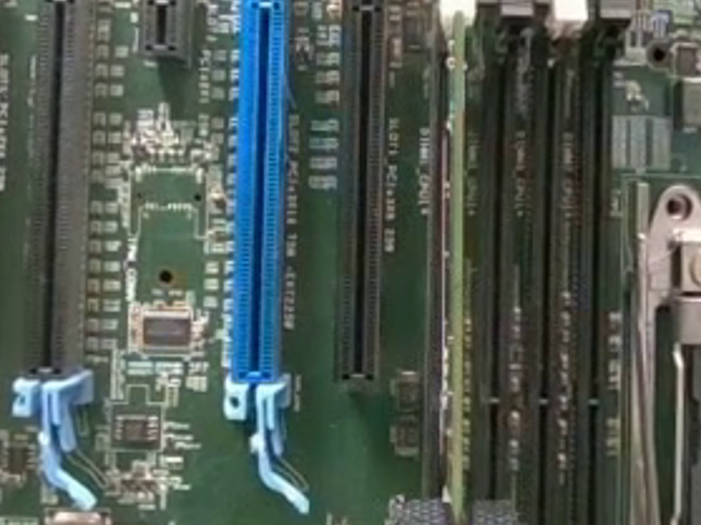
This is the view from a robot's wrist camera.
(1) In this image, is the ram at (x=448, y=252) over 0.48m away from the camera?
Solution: no
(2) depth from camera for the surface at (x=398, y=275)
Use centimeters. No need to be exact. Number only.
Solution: 21
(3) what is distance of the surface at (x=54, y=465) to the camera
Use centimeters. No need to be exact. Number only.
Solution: 20
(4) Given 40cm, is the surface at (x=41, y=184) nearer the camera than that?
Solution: yes
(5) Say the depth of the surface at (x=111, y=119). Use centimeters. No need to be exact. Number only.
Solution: 21
